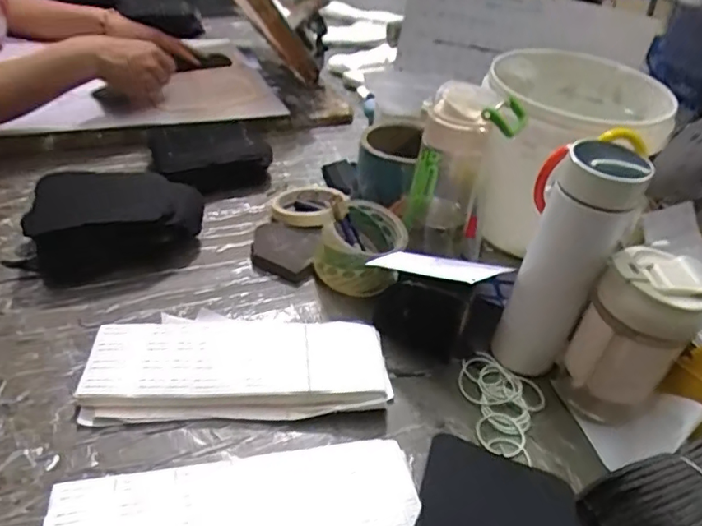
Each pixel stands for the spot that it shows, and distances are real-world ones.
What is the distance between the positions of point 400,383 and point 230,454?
0.553 ft

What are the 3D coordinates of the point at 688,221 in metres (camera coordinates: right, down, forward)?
(0.327, -0.040, 0.546)

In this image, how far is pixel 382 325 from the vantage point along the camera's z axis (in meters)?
0.566

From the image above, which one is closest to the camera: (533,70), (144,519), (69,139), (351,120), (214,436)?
(144,519)

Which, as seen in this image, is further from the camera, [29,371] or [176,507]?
[29,371]

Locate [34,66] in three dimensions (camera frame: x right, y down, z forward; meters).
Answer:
(-0.403, -0.251, 0.718)

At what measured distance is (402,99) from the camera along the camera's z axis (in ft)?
2.496

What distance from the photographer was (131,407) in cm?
46.4

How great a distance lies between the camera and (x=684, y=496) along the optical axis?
351 millimetres

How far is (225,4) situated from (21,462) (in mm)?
1216

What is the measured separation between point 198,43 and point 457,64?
52.5cm

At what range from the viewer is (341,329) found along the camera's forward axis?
21.00 inches

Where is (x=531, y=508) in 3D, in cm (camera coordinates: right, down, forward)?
(11.5, 15.7, 36.1)

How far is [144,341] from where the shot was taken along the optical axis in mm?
503

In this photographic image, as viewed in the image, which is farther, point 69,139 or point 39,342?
point 69,139

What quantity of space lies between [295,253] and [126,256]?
180 millimetres

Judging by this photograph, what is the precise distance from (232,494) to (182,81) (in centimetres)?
69.8

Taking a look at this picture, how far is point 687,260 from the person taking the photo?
1.515ft

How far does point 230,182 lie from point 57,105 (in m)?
0.262

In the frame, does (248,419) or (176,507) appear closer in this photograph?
(176,507)

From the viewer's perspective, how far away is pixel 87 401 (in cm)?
46.1

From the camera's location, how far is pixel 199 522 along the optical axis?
0.406 metres

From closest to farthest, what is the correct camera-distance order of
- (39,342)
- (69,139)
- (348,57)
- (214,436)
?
(214,436), (39,342), (69,139), (348,57)
